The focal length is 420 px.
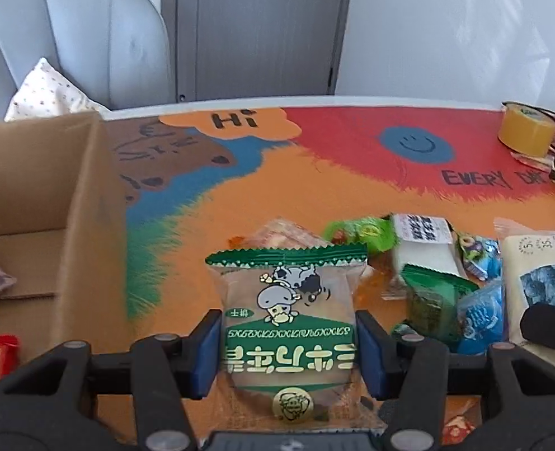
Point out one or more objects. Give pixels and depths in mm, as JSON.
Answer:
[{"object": "tape roll", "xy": [526, 130], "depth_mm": 460}, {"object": "grey chair", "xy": [67, 36], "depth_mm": 717}, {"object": "cardboard box", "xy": [95, 204], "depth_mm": 196}, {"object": "cow cartoon", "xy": [287, 293], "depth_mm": 139}]

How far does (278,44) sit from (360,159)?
1.579m

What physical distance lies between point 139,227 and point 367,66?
1.573 m

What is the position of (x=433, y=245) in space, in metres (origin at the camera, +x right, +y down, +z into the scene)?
(0.111, 0.015, 0.283)

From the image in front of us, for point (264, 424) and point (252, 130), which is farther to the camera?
point (252, 130)

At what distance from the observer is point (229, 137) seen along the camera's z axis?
1.411 feet

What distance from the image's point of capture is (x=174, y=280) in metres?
0.275

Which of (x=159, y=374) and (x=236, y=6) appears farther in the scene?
(x=236, y=6)

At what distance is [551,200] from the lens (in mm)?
400

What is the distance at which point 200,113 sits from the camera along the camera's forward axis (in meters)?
0.470

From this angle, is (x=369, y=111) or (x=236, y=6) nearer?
(x=369, y=111)

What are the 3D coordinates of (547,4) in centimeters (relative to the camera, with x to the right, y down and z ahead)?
(62.7, -51.6, 72.1)

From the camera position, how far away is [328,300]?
13.6 cm

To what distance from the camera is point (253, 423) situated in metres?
0.124

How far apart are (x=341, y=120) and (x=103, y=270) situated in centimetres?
36.7

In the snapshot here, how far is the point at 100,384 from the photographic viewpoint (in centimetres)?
8.7

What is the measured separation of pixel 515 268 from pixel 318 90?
1.948m

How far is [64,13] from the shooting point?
0.696 meters
